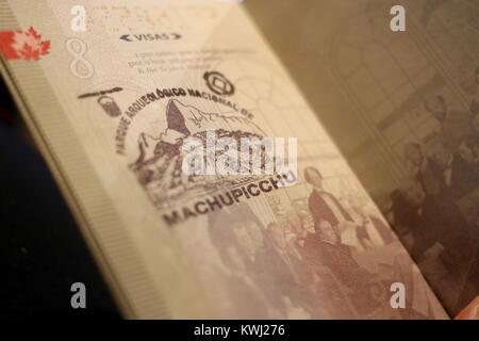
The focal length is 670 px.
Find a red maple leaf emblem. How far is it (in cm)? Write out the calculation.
Pixel: (30, 45)
Opposite edges: (13, 37), (48, 52)
Apparent size = √((48 - 13)² + (52 - 37)²) = 38 px
True size ≈ 1.1 cm
Distance from the camera = focal length · true size / apparent size = 670 · 1.1 / 38 = 19.4 cm
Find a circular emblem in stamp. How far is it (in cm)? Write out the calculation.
Pixel: (218, 83)
Opposite edges: (204, 72), (233, 93)
Apparent size = √((233 - 204)² + (93 - 72)²) = 36 px
True size ≈ 1.2 cm
Distance from the camera = focal length · true size / apparent size = 670 · 1.2 / 36 = 22.3 cm
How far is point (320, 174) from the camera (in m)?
0.226
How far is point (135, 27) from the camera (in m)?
0.222
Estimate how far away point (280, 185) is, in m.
0.214
